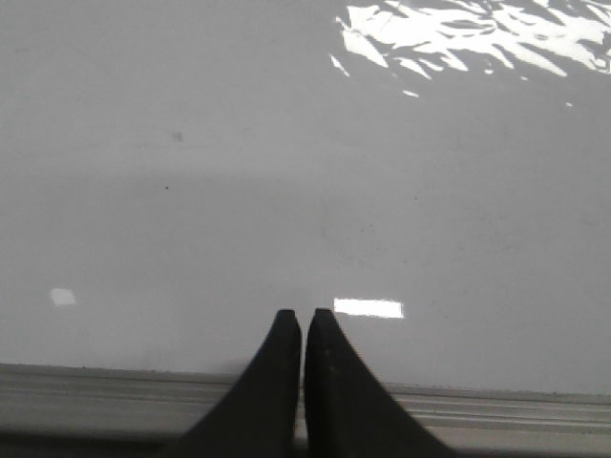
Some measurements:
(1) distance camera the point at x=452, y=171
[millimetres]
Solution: 159 millimeters
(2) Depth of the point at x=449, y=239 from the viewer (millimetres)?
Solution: 155 millimeters
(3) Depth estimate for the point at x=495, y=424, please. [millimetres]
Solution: 147 millimeters
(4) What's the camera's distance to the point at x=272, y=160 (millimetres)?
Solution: 155 millimeters
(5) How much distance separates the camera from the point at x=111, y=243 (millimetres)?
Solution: 154 millimeters
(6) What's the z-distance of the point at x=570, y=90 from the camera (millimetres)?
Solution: 166 millimeters
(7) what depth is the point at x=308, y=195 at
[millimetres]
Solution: 154 millimeters
